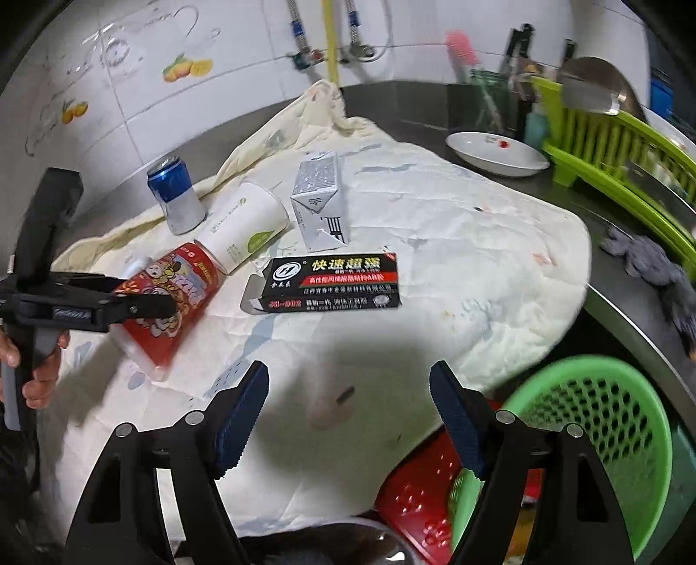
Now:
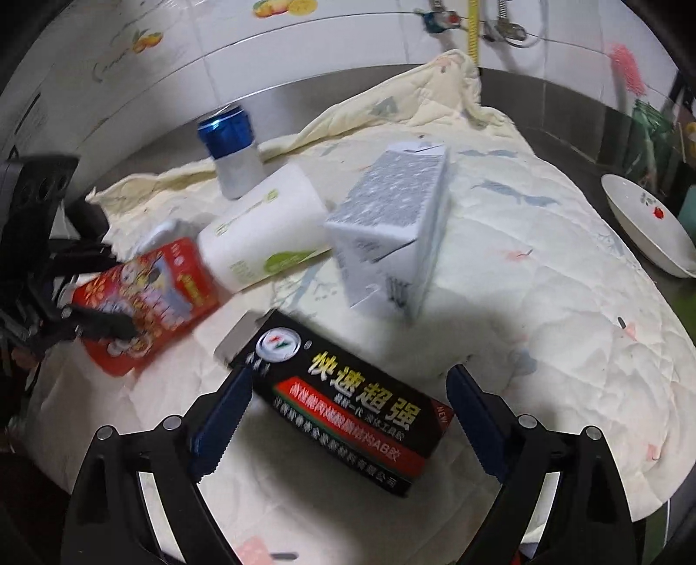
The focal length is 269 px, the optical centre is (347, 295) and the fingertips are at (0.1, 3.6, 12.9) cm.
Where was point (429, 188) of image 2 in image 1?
[334, 171]
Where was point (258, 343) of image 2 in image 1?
[274, 276]
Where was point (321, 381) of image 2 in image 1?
[323, 270]
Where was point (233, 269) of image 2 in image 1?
[229, 251]
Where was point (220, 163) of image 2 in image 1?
[171, 205]
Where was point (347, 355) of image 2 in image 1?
[328, 256]
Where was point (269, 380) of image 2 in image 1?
[294, 285]
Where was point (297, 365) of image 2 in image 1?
[305, 272]
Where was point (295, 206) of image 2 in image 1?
[261, 201]
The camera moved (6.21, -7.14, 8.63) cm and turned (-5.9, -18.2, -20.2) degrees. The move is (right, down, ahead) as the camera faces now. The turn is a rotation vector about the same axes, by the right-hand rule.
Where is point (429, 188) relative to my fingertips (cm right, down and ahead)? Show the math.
Same point in image 1: (334, 171)
Lens distortion: small
Without the rotation = (334, 171) rotated by (5.9, 18.2, 20.2) degrees = (477, 146)
Parallax in x = 477 - 429 = 48 px
Pixels from centre = 477 - 347 = 130 px
Depth = (focal length * move right - pixels from centre * move ahead) / parallax = (269 * 6.21 - 130 * 8.63) / 48 = (1670.49 - 1121.9) / 48 = 548.59 / 48 = 11.4 cm
Right of the camera: about 3.9 cm
Down from the camera: about -5.1 cm
From the fingertips = (right, down, depth) - fingertips = (3.9, -5.1, 11.4) - (0.1, 3.6, 12.9) = (3.8, -8.7, -1.5) cm
Between the fingers? no
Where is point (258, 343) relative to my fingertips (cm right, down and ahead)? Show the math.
Same point in image 1: (274, 276)
Lens distortion: small
Without the rotation = (274, 276) rotated by (5.9, 18.2, 20.2) degrees = (375, 240)
Parallax in x = 375 - 258 = 117 px
Pixels from centre = 375 - 347 = 28 px
Depth = (focal length * move right - pixels from centre * move ahead) / parallax = (269 * 6.21 - 28 * 8.63) / 117 = (1670.49 - 241.64) / 117 = 1428.85 / 117 = 12.2 cm
Right of the camera: about -4.2 cm
Down from the camera: about 2.3 cm
From the fingertips = (right, down, depth) - fingertips = (-4.2, 2.3, 12.2) - (0.1, 3.6, 12.9) = (-4.3, -1.3, -0.7) cm
Between the fingers? maybe
